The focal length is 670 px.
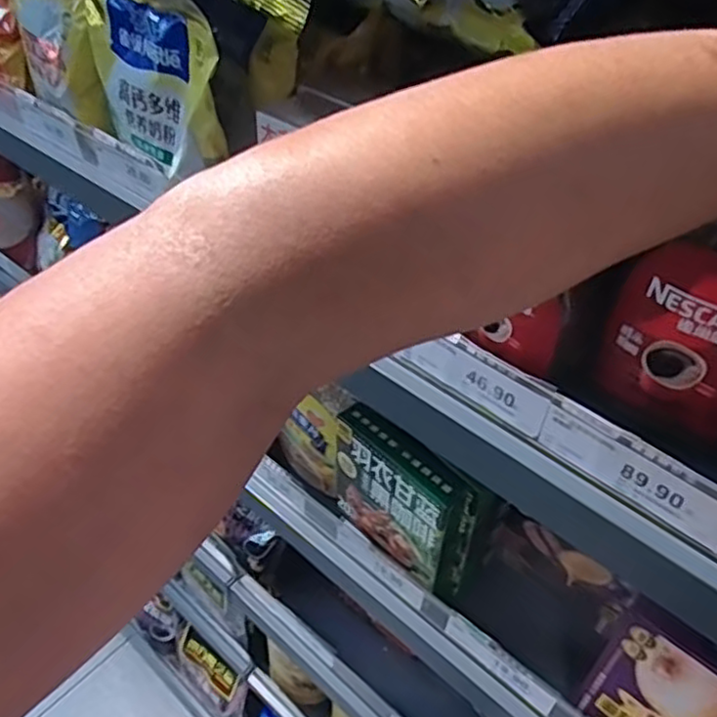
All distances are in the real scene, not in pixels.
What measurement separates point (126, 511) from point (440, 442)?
0.435 m

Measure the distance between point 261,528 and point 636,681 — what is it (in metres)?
0.549

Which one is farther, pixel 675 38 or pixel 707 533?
pixel 707 533

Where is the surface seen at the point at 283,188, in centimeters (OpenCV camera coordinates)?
(-2.0, -4.5, 17.8)

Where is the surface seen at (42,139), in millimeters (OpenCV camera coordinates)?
(-299, -207, 637)

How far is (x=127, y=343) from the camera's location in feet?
0.554

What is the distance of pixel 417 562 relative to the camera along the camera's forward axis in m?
0.564

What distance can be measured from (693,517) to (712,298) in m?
0.108

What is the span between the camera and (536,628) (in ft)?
1.969

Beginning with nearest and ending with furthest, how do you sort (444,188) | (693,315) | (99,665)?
(444,188) < (693,315) < (99,665)

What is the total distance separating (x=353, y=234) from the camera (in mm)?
177

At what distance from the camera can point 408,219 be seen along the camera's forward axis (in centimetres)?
17.8

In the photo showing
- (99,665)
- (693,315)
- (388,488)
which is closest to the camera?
(693,315)

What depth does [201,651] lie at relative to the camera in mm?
1283

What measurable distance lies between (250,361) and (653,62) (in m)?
0.141

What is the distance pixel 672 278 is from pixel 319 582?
68.4 cm

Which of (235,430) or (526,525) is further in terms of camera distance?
(526,525)

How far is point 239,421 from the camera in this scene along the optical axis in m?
0.186

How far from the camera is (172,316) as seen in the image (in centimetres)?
17.1

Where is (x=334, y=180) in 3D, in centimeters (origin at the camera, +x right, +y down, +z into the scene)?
(-0.6, -4.7, 17.7)

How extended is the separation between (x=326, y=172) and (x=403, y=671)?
30.49 inches

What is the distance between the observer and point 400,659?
0.834 meters
